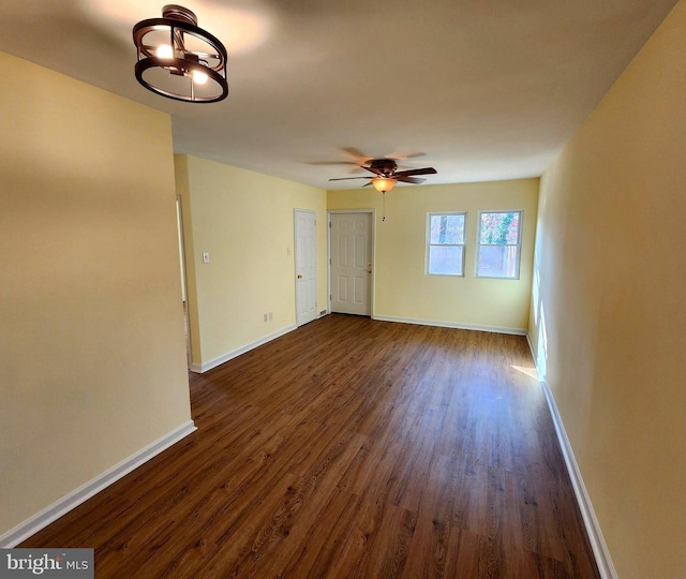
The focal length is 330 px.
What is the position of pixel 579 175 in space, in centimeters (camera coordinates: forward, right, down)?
(256, 182, -88)

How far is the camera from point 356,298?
21.5ft

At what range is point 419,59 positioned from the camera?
64.0 inches

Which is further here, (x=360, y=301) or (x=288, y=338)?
(x=360, y=301)

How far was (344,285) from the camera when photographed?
6613 millimetres

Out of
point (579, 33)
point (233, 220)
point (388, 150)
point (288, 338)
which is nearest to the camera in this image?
point (579, 33)

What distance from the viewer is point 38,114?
176 centimetres

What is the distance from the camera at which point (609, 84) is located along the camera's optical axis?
189 centimetres

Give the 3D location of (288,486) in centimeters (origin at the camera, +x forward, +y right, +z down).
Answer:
(217, -35, 128)

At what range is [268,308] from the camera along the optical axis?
4.97 m

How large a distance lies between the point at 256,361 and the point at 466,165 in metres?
3.54

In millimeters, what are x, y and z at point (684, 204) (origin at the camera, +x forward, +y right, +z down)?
(1134, 1162, -290)

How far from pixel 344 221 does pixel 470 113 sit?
4.13 meters

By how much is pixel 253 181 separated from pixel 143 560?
3968mm

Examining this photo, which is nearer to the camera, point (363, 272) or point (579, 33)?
point (579, 33)

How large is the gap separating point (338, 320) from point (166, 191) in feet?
14.0

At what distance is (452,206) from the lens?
5484 millimetres

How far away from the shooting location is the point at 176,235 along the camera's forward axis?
2.50 meters

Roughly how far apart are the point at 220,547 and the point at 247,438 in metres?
0.96

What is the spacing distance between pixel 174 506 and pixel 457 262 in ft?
16.5

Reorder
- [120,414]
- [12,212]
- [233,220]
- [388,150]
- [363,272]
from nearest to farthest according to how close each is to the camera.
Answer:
[12,212] → [120,414] → [388,150] → [233,220] → [363,272]

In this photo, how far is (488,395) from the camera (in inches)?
133

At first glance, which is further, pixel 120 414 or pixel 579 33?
pixel 120 414
